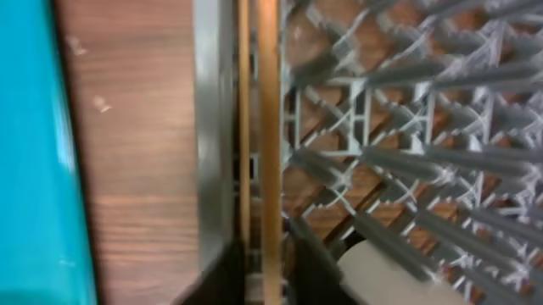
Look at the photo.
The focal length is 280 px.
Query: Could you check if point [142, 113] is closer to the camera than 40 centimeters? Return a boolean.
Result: true
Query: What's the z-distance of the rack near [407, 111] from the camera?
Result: ~20.9 centimeters
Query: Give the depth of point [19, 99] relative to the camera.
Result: ~17.9 centimeters
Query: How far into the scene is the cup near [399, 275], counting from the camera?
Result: ~15.6 centimeters
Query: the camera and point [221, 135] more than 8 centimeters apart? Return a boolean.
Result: true
